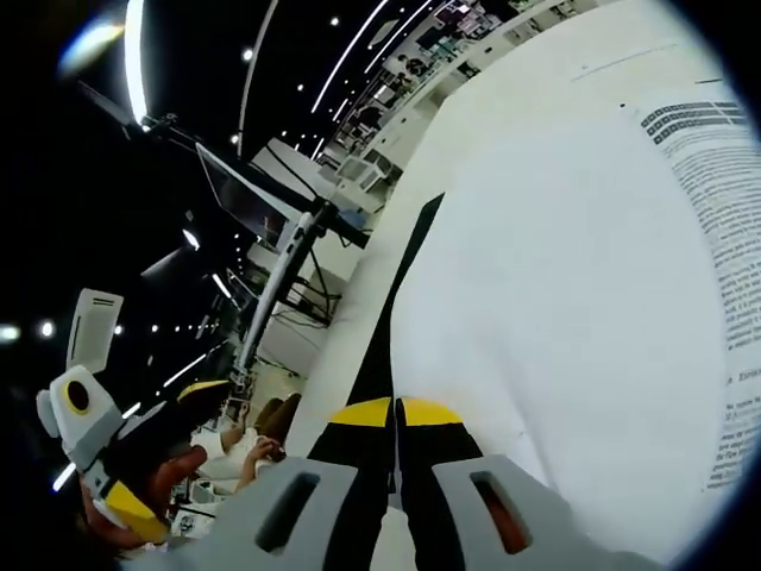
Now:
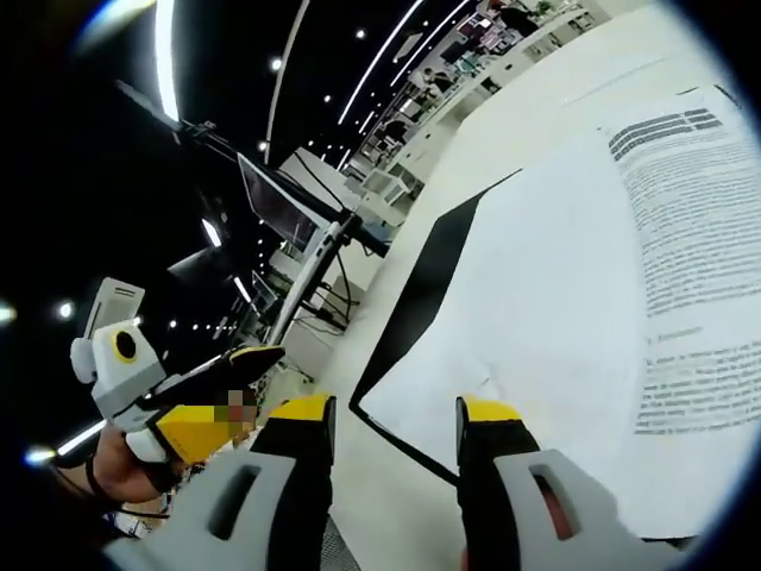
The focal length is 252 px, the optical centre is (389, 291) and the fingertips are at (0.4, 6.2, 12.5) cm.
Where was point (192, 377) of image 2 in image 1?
[148, 419]
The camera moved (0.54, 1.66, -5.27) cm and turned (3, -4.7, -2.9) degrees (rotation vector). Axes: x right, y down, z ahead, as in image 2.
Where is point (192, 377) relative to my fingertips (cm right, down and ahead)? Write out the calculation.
Same point in image 1: (148, 419)
Lens distortion: too large to triangulate
Depth ≈ 15.2 cm
Right of the camera ≈ -16.4 cm
Down from the camera ≈ 7.2 cm
From the fingertips = (right, down, depth) - fingertips = (-16.4, 7.2, 15.2) - (0.4, 6.2, 12.5) = (-16.8, 1.0, 2.7) cm
Between the fingers? no
